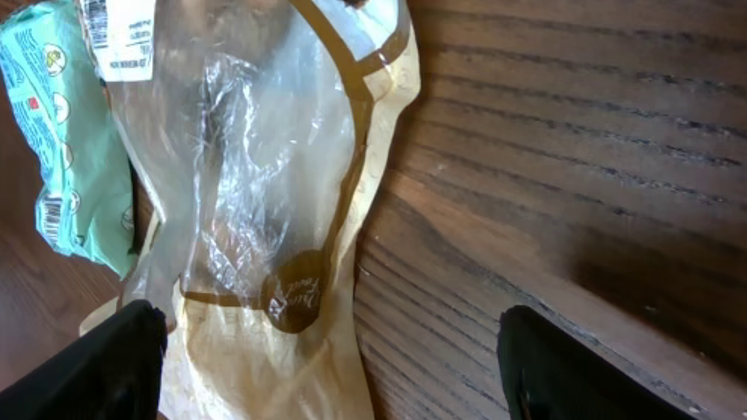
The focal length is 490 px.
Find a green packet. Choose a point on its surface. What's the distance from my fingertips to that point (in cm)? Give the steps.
Where the fingertips would meet: at (341, 328), depth ≈ 9.5 cm
Green packet: at (61, 108), depth ≈ 19.5 cm
Ahead = object depth - fingertip depth = 19.5 - 9.5 = 10.0 cm
Right of the fingertips ≈ -11.2 cm
Down from the fingertips ≈ -5.1 cm
Total distance = √(ahead² + right² + down²) = √(10.0² + (-11.2)² + (-5.1)²) = 15.9 cm
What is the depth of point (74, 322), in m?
0.280
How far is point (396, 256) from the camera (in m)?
0.135
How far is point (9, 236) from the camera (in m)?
0.340
